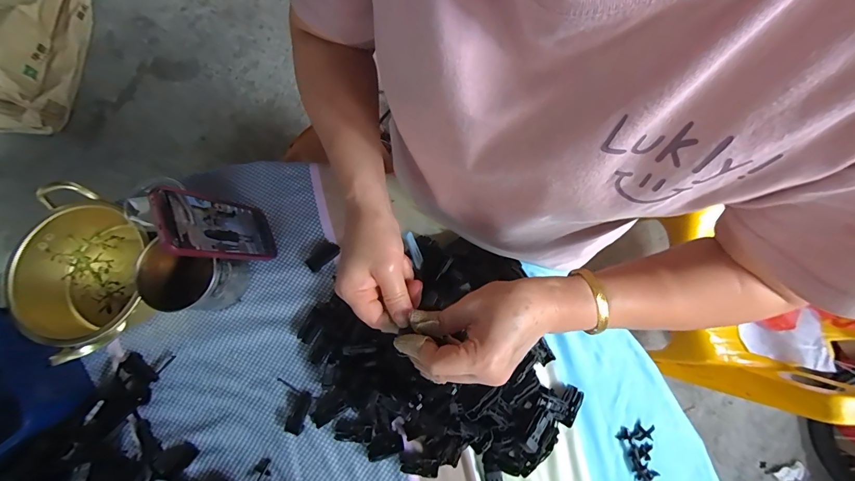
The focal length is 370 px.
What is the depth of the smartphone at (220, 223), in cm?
43.7
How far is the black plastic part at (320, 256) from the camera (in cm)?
50.3
